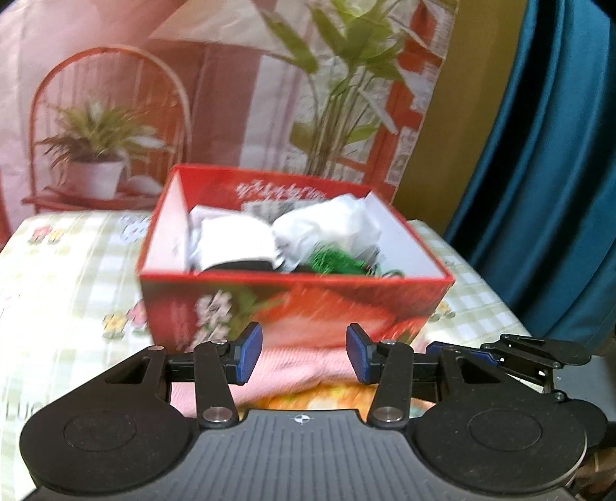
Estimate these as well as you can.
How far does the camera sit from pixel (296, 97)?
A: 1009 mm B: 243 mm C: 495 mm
C
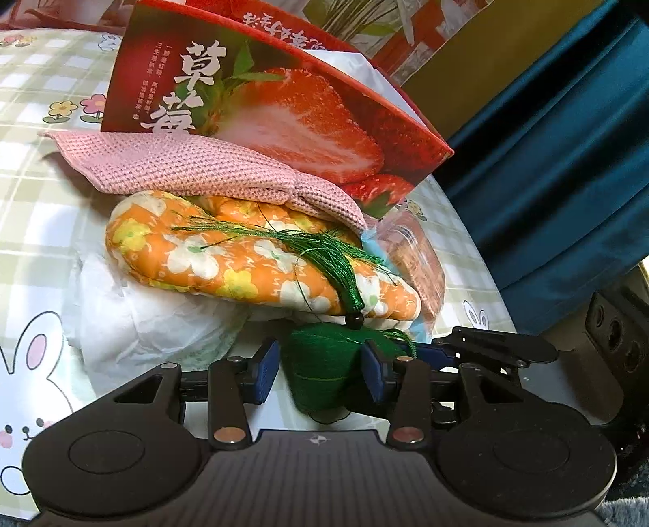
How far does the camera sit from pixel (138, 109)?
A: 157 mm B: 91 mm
A
